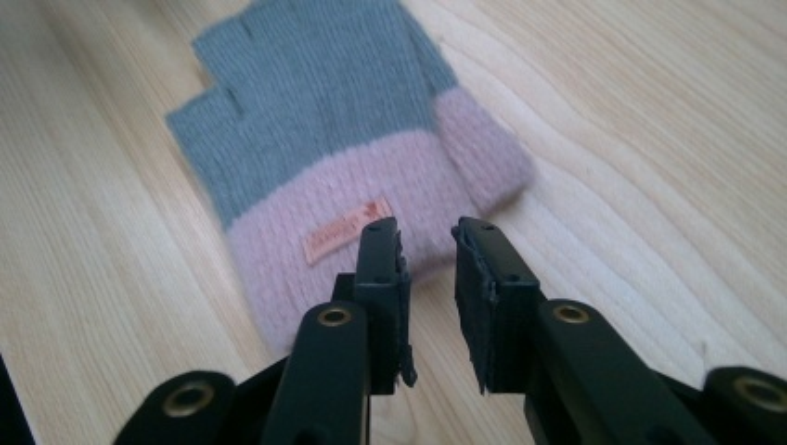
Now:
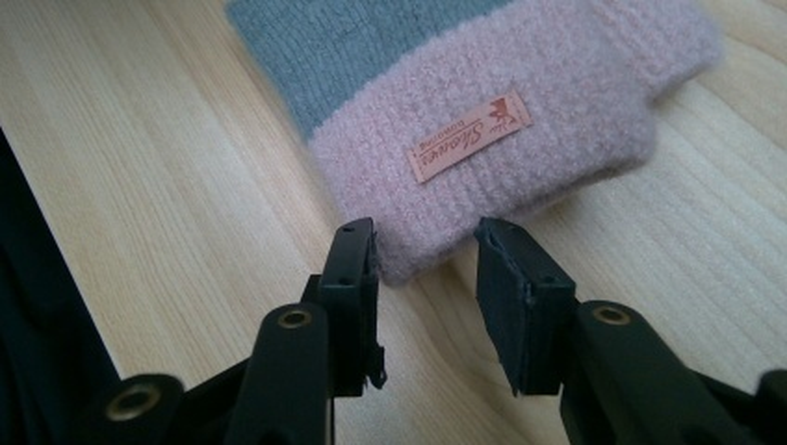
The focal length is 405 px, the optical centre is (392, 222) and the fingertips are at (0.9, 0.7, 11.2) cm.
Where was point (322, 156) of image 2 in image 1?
[235, 242]
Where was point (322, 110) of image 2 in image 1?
[242, 205]
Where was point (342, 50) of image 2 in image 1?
[264, 160]
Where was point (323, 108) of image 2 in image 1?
[244, 204]
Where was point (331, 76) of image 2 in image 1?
[252, 179]
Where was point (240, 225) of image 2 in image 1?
[169, 299]
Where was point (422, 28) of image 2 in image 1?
[320, 149]
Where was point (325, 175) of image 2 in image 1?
[237, 257]
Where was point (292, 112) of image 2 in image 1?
[217, 205]
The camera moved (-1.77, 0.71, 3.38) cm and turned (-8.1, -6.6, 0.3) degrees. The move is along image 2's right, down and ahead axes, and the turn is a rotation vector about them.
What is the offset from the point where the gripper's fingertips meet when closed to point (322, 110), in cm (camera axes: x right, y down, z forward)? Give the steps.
In image 1: (242, 205)
Lens distortion: small
With the camera's turn undone = (242, 205) rotated by (8.1, 6.6, -0.3) degrees = (291, 149)
Shift in y = 149 - 110 = 39 px
Pixels from centre = 149 - 222 = -73 px
Depth = (focal length · move down - pixels from centre · move ahead) / shift = (405 · 0.71 - (-73) · 3.38) / 39 = (287.55 - (-246.74)) / 39 = 534.29 / 39 = 13.7 cm
Right of the camera = (x - centre x) · depth / focal length = (322 - 392) · 13.7 / 405 = -2.4 cm
Down from the camera = (y - centre y) · depth / focal length = (110 - 222) · 13.7 / 405 = -3.8 cm
Offset = (right, down, depth) - fingertips = (-2.4, -3.8, 13.7) - (0.9, 0.7, 11.2) = (-3.3, -4.5, 2.5) cm
Between the fingers? no
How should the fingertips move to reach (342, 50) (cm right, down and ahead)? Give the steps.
In image 1: (264, 160)
Lens distortion: small
With the camera's turn undone = (264, 160) rotated by (8.1, 6.6, -0.3) degrees = (310, 103)
Shift in y = 103 - 50 = 53 px
Pixels from centre = 103 - 222 = -119 px
Depth = (focal length · move down - pixels from centre · move ahead) / shift = (405 · 0.71 - (-119) · 3.38) / 53 = (287.55 - (-402.22)) / 53 = 689.77 / 53 = 13.0 cm
Right of the camera = (x - centre x) · depth / focal length = (342 - 392) · 13.0 / 405 = -1.6 cm
Down from the camera = (y - centre y) · depth / focal length = (50 - 222) · 13.0 / 405 = -5.5 cm
Offset = (right, down, depth) - fingertips = (-1.6, -5.5, 13.0) - (0.9, 0.7, 11.2) = (-2.5, -6.2, 1.8) cm
Between the fingers? no
